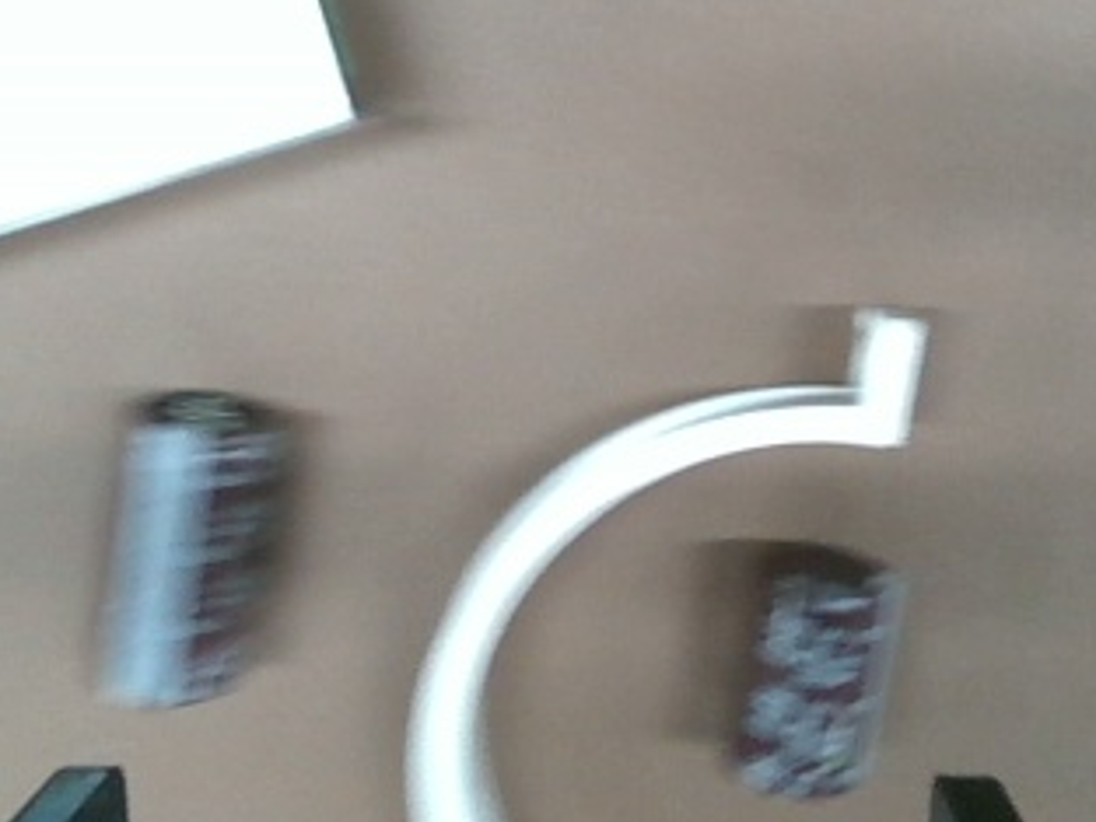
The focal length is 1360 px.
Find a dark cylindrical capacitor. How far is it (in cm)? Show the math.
Pixel: (208, 456)
Edges: (174, 704), (217, 392)
Apparent span = √((217 - 174)² + (704 - 392)²) = 315 px
Real span ≈ 6.6 cm
Depth = focal length × real span / apparent span = 1360 × 6.6 / 315 = 28.5 cm
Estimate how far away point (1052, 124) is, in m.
0.278
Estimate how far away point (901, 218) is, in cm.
28.4
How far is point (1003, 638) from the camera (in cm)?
30.2
